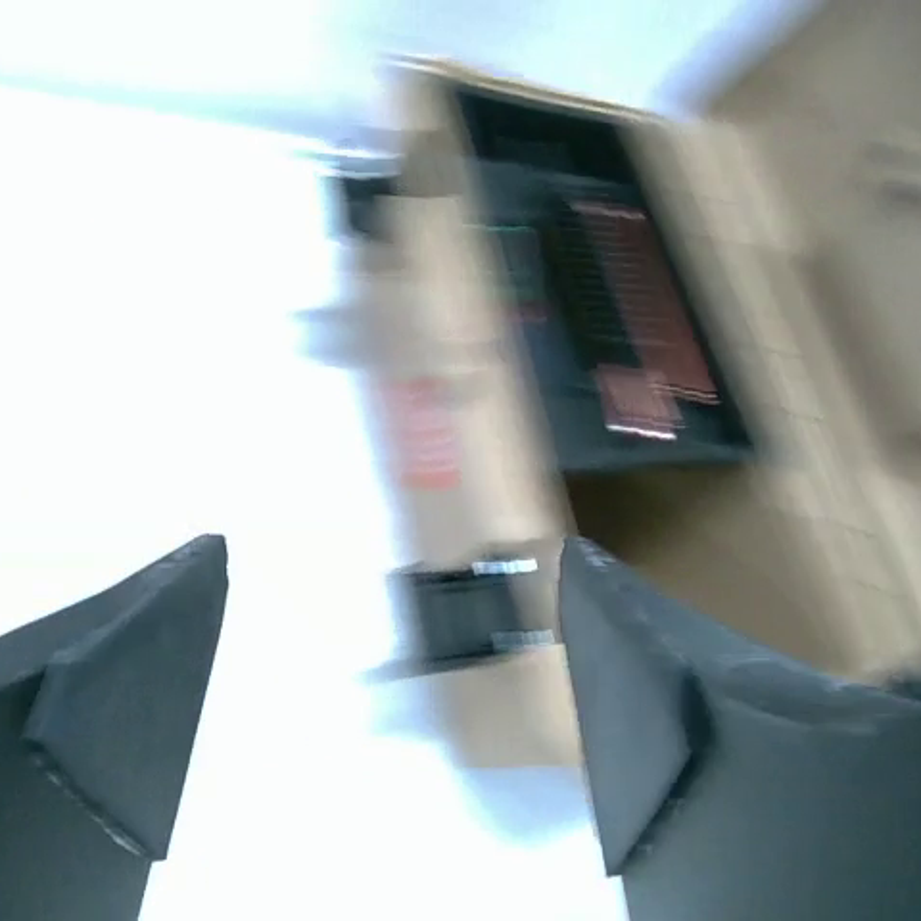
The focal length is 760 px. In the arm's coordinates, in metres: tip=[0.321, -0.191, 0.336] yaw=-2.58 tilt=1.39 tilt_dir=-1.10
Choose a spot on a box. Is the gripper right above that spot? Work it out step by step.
Box: at (816, 384)
Going straight down, the gripper lands at: (140, 744)
Gap right in the image ~ 0.359 m
Gap up in the image ~ 0.223 m
Image right, in the arm's axes = (cos(yaw), sin(yaw)) = (cos(-2.58), sin(-2.58)) = (-0.846, -0.533)
Image up, in the arm's axes = (-sin(yaw), cos(yaw)) = (0.533, -0.846)
Move = gap right * image right + gap up * image up = 0.359 * (-0.846, -0.533) + 0.223 * (0.533, -0.846) = (-0.185, -0.380) m
Goal = tip + move = (0.321, -0.191) + (-0.185, -0.380) = (0.136, -0.571) m
Length of the move = sqrt((-0.185)**2 + (-0.380)**2) = 0.423 m
Lined up (within 0.02 m)? 0.423 >= 0.02, so no
